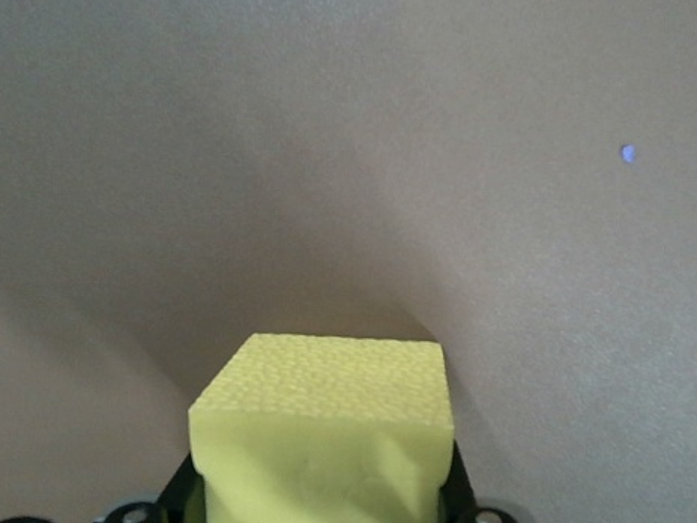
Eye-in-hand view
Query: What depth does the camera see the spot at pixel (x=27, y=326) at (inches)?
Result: 7.6 inches
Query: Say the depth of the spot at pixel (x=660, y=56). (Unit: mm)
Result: 160 millimetres
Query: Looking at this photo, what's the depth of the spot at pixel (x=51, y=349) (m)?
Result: 0.195 metres
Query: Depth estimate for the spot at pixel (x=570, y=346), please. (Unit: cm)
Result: 17.7 centimetres
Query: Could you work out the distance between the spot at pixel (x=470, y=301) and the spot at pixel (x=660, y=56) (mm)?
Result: 88 millimetres
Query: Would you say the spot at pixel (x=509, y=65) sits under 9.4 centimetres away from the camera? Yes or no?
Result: no
